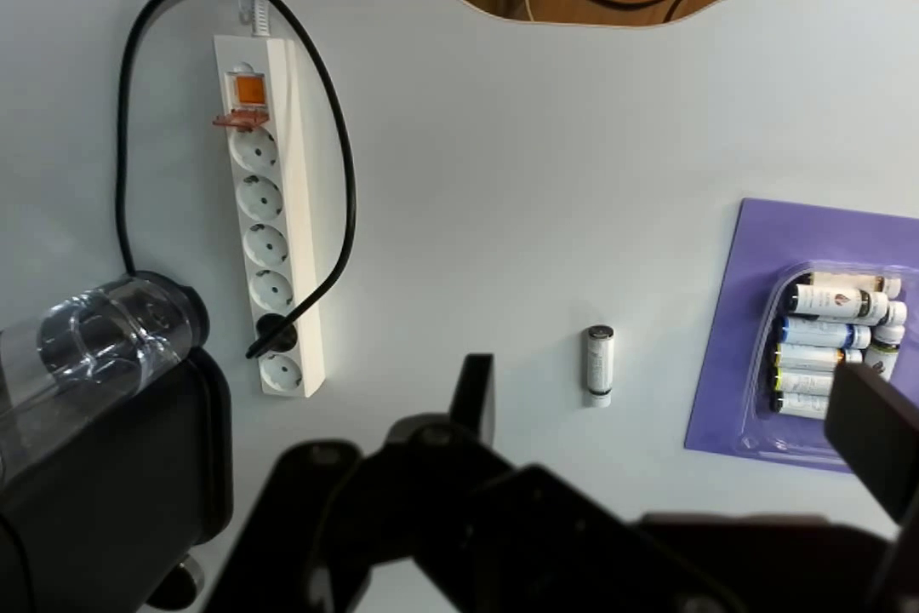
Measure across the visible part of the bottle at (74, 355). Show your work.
Real span ≈ 10.3 cm
Opposite edges: (44, 313), (110, 407)
Apparent span = √((110 - 44)² + (407 - 313)²) = 115 px
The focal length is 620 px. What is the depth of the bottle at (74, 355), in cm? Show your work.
Distance from the camera = focal length · real span / apparent span = 620 · 10.3 / 115 = 55.5 cm
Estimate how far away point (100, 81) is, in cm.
55.2
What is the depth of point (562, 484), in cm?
9.6
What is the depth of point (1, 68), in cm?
55.7
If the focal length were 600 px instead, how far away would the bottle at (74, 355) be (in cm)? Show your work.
Distance from the camera = focal length · real span / apparent span = 600 · 10.3 / 115 = 53.7 cm
